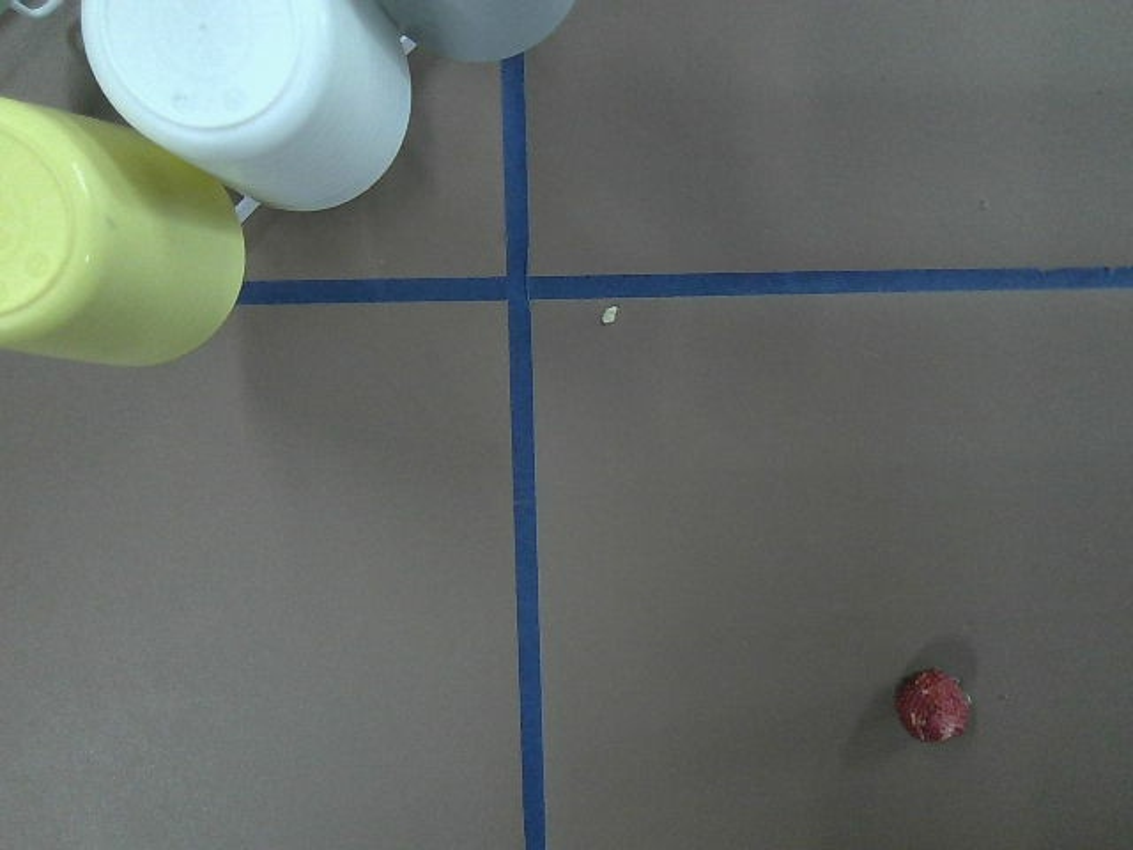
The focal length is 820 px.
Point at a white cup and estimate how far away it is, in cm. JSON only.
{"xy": [280, 96], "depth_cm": 19.1}
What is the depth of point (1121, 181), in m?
0.36
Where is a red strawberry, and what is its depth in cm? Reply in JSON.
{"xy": [933, 707], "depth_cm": 35.6}
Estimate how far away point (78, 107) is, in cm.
32.9
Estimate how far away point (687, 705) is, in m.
0.38
